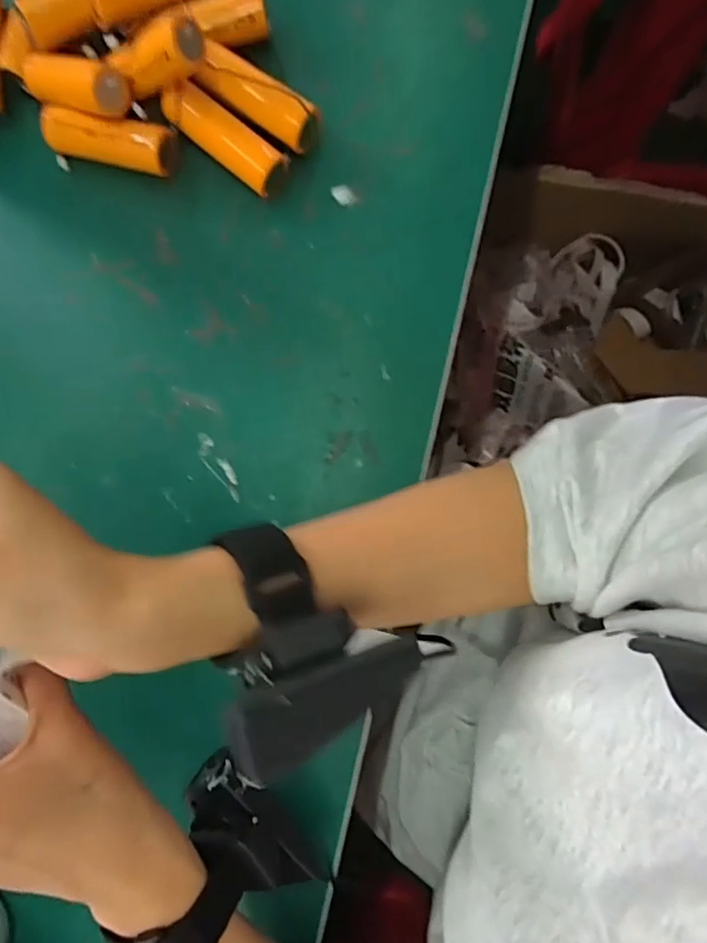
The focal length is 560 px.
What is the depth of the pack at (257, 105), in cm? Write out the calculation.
Edge pixels: (204, 59), (314, 137)
Actual span ≈ 7.1 cm
Apparent span = sqrt((314 - 204)^2 + (137 - 59)^2) = 135 px
Depth = focal length * actual span / apparent span = 560 * 7.1 / 135 = 29.5 cm
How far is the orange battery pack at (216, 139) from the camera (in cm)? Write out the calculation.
Edge pixels: (165, 91), (276, 179)
Actual span ≈ 7.6 cm
Apparent span = sqrt((276 - 165)^2 + (179 - 91)^2) = 142 px
Depth = focal length * actual span / apparent span = 560 * 7.6 / 142 = 30.0 cm
